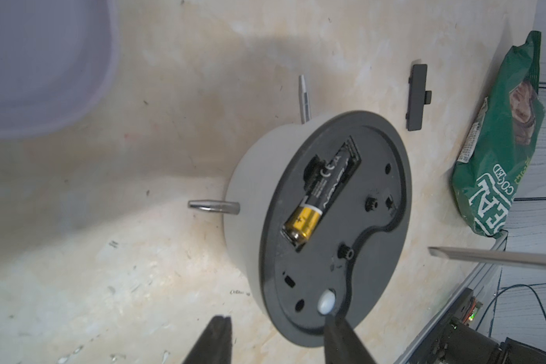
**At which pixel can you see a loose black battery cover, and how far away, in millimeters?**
(418, 97), 245 millimetres

